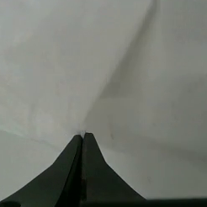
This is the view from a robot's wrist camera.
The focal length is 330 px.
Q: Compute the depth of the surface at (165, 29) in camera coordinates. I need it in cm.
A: 17.7 cm
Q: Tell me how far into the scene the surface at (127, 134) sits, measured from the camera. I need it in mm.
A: 200 mm
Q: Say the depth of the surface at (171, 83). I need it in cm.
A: 18.0 cm
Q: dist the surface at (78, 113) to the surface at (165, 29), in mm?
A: 76 mm
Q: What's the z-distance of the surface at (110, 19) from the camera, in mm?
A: 187 mm
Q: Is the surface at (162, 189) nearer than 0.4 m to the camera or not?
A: yes
